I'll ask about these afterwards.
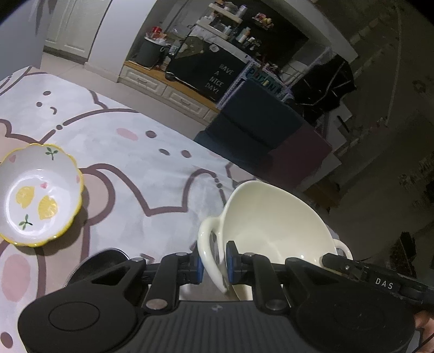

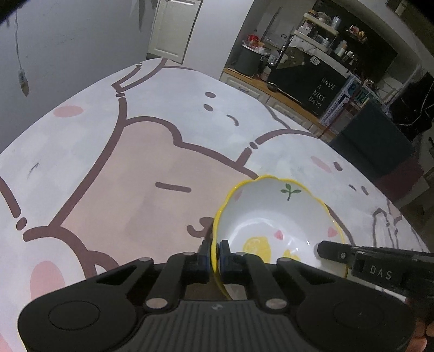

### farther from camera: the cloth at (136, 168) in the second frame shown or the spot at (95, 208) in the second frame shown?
The cloth at (136, 168) in the second frame shown

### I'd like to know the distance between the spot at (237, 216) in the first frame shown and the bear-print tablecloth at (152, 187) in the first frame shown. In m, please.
0.194 m

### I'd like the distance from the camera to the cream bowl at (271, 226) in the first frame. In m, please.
0.230 m

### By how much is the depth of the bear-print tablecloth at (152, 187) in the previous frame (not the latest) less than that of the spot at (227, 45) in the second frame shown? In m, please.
1.081 m

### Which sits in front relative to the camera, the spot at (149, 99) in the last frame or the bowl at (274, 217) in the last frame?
The bowl at (274, 217) in the last frame

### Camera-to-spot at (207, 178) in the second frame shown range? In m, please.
0.227 m

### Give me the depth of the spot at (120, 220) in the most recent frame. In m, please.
0.171 m

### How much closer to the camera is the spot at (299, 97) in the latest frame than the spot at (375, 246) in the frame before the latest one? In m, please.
0.270 m

